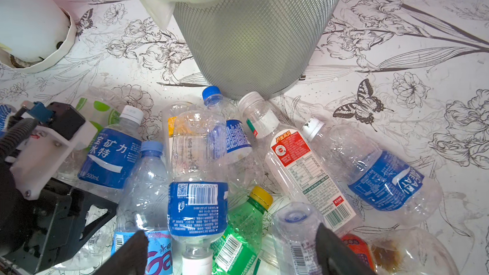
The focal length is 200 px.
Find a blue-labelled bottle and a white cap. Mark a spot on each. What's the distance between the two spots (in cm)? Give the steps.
Blue-labelled bottle: at (198, 190), depth ≈ 19.5 cm
White cap: at (131, 113), depth ≈ 31.9 cm
Gap in the image plane ≈ 15.4 cm
Depth gap = 31.9 - 19.5 = 12.4 cm
Straight-line distance = sqrt(gap in the image plane^2 + depth gap^2) = sqrt(15.4^2 + 12.4^2) = 19.8 cm
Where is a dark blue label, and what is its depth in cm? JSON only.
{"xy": [391, 180], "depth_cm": 22.6}
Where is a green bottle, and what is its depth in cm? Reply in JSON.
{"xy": [237, 248], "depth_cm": 22.0}
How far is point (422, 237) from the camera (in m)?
0.237
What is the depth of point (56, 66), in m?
0.416
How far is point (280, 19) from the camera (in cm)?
20.7
